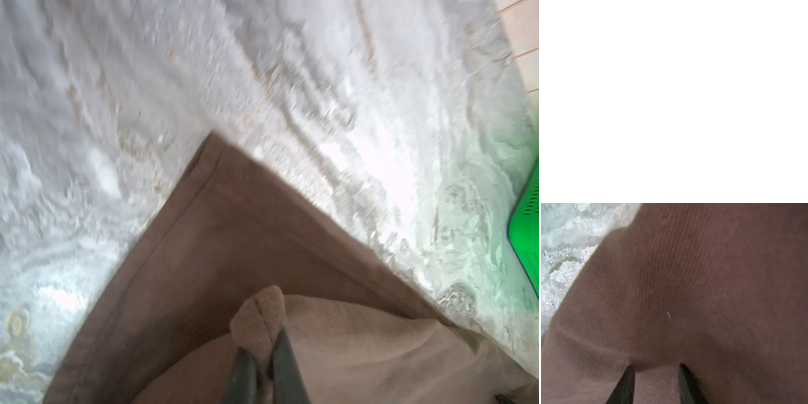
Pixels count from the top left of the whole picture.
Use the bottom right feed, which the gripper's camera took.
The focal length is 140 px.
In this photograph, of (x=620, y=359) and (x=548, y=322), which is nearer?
(x=620, y=359)

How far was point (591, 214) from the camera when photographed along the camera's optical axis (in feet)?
0.302

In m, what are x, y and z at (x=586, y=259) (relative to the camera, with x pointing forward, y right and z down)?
(0.100, -0.071, -0.033)

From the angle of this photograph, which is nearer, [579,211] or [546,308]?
[579,211]

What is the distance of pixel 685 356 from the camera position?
9.0 centimetres

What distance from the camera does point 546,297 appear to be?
0.115m

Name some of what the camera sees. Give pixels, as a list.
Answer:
- trousers [724, 259]

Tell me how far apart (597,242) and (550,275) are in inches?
2.31

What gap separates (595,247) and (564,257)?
0.033m

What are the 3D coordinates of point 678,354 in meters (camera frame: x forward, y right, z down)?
(0.090, 0.002, 0.030)

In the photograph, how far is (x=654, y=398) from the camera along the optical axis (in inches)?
4.02

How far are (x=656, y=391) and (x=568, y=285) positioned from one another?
0.108 metres

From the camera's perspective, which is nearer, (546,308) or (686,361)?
(686,361)

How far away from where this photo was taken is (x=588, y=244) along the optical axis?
9.7 centimetres

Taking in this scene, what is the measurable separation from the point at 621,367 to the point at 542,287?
10.6 cm

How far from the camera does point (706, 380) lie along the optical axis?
0.295 ft

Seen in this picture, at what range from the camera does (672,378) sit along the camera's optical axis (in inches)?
3.75

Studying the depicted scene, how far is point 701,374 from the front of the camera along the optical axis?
90mm
